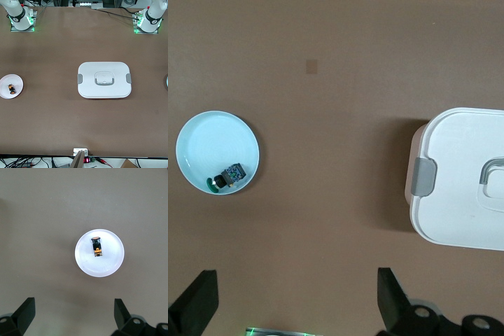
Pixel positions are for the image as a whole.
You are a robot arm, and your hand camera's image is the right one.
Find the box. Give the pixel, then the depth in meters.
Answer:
(482, 182), 0.467 meters

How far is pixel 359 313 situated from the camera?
673mm

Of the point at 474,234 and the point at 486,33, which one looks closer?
the point at 474,234

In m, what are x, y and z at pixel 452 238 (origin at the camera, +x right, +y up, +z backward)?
(0.201, -0.122, -0.482)

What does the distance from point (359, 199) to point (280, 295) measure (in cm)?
31.2

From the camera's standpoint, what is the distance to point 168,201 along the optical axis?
60.6cm

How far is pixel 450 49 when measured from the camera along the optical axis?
58.0 cm

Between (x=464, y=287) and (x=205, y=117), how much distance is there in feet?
2.365

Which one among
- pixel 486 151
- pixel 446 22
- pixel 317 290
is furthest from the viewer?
pixel 317 290

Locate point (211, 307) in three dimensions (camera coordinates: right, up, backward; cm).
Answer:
(-6.5, -7.3, -13.7)

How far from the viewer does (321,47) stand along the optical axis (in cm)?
56.7

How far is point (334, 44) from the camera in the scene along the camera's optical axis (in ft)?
1.861

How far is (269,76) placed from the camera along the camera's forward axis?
0.572m

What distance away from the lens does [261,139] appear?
593 millimetres

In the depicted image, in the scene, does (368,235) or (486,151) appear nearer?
(486,151)

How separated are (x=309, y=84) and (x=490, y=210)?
418mm

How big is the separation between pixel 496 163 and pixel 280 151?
0.412 m

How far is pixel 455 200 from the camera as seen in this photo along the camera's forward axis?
470mm
